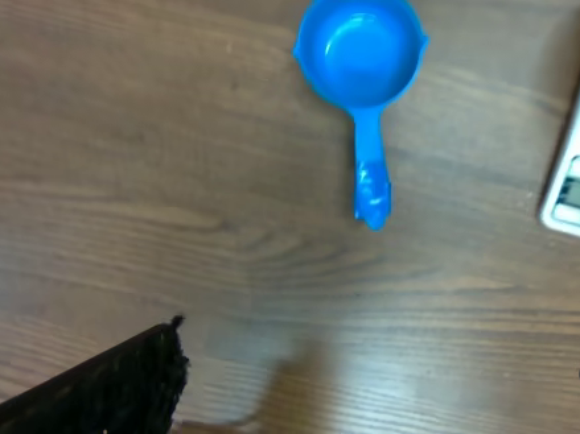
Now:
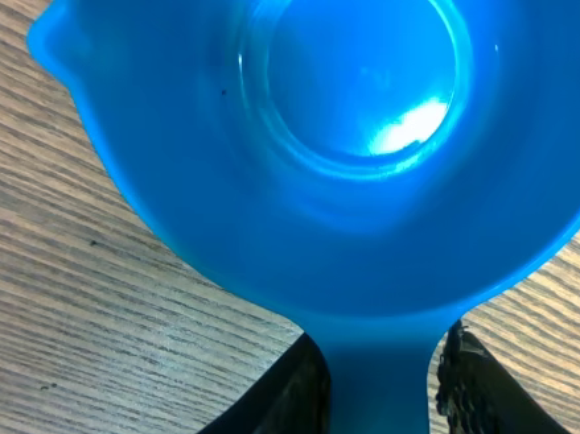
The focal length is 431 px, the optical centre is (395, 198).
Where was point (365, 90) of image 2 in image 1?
[361, 65]
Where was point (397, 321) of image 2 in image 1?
[374, 107]
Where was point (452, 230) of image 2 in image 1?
[391, 95]
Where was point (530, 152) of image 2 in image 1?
[407, 67]
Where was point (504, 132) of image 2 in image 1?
[402, 65]
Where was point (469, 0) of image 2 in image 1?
[385, 30]
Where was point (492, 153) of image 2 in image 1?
[401, 73]
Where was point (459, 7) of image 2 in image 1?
[383, 33]
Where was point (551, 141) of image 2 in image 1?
[410, 62]
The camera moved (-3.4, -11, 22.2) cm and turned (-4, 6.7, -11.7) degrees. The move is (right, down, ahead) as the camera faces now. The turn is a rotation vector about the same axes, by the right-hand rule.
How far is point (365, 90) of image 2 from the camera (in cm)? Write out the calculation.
Match in image 1: (361, 65)
Lens distortion: small
Without the rotation = (361, 65) rotated by (4, -6.7, 11.7) degrees = (341, 20)
Shift in y = 20 − 90 = -70 px
Pixels from centre = 20 − 198 = -178 px
Depth = (focal length × move down − pixels from centre × move ahead) / shift = (431 × (-11) − (-178) × 22.2) / (-70) = (-4741 − (-3951.6)) / (-70) = -789.4 / (-70) = 11.3 cm
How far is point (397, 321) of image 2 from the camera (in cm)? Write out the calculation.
Match in image 1: (374, 107)
Lens distortion: small
Without the rotation = (374, 107) rotated by (4, -6.7, 11.7) degrees = (345, 66)
Shift in y = 66 − 321 = -255 px
Pixels from centre = 66 − 198 = -132 px
Depth = (focal length × move down − pixels from centre × move ahead) / shift = (431 × (-11) − (-132) × 22.2) / (-255) = (-4741 − (-2930.4)) / (-255) = -1810.6 / (-255) = 7.1 cm
